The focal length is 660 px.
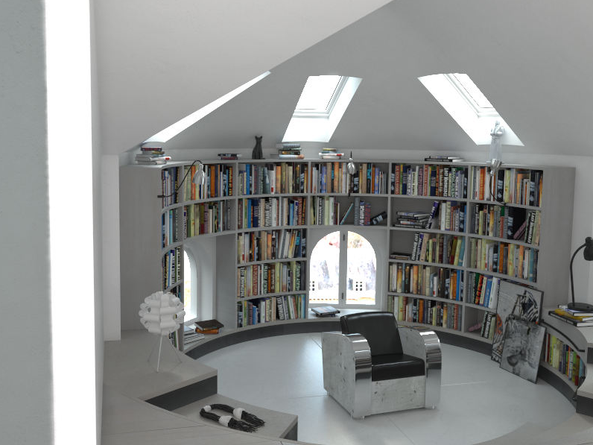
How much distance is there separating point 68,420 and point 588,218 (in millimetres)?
5311

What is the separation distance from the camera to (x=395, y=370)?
5.62 meters

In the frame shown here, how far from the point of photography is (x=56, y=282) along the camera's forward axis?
8.38 feet

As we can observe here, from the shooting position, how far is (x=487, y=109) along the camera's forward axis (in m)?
7.17

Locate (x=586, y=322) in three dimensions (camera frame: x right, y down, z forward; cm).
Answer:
(254, 87, 594)

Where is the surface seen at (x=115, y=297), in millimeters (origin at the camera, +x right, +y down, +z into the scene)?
(-1433, 590, 5208)

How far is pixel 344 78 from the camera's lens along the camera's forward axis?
719 cm

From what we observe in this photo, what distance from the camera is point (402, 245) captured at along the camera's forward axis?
8.02 meters

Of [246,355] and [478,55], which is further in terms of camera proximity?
[246,355]

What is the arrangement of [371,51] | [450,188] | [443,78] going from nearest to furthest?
1. [371,51]
2. [443,78]
3. [450,188]

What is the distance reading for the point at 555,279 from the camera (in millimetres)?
6617

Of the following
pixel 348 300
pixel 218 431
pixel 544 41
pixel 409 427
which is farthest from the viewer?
pixel 348 300

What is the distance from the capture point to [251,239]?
7.42 m

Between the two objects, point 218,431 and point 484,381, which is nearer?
point 218,431

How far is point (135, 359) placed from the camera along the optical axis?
4825 millimetres

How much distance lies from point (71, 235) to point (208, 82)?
180 cm

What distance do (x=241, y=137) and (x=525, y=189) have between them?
119 inches

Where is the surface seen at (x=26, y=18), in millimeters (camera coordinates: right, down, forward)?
(-1004, -759, 2394)

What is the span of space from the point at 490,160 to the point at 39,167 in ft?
18.2

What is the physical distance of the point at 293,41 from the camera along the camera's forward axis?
3689 millimetres

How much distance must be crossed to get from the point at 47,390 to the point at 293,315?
5.34 m

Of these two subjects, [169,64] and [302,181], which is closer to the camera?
[169,64]

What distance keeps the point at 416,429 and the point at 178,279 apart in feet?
8.51
